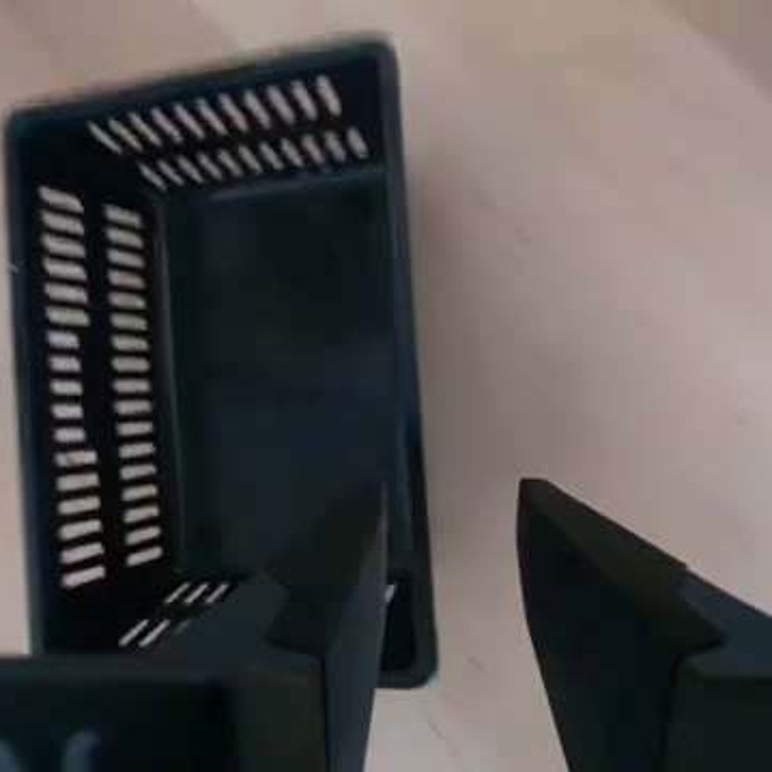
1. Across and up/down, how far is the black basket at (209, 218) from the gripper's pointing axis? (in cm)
7.3 centimeters left, then 2.4 centimeters up
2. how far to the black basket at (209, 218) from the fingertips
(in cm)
~16.9 centimeters
